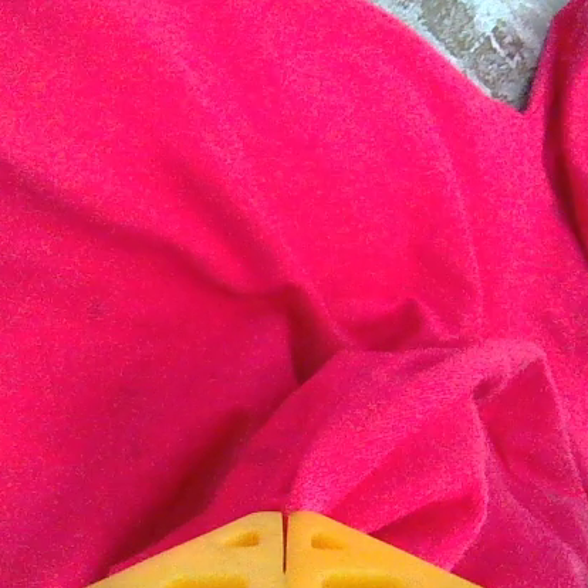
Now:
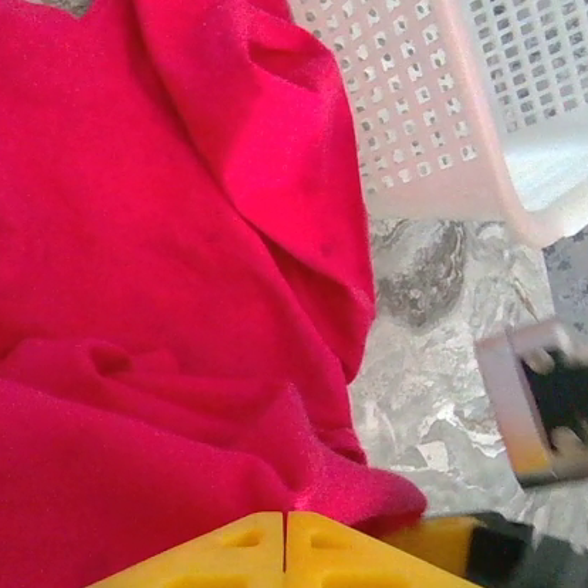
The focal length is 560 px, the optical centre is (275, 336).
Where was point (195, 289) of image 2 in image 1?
[552, 355]
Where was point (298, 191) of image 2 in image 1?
out of view
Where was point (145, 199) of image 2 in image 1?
[534, 273]
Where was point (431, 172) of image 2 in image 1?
out of view
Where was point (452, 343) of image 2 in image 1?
out of view
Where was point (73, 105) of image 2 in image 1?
[504, 188]
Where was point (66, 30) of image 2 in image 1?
[509, 123]
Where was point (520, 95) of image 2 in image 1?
out of view
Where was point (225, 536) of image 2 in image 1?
on the gripper
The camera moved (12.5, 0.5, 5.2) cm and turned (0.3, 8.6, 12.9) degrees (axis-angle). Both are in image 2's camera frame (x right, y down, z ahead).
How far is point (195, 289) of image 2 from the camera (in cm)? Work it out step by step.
In image 1: (552, 355)
Lens distortion: small
Corrected for the turn = (552, 355) rotated by (-0.3, -8.6, -12.9) degrees = (452, 307)
Parallax in x = 452 − 195 = 257 px
Pixels from centre = 452 − 275 = 177 px
Depth = (focal length × move right − pixels from centre × move ahead) / parallax = (560 × 12.5 − 177 × 5.2) / 257 = (7000 − 920.4) / 257 = 6079.6 / 257 = 23.7 cm
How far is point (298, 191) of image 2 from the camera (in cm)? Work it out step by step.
In image 1: out of view, so can't triangulate
Depth ≈ 25.3 cm
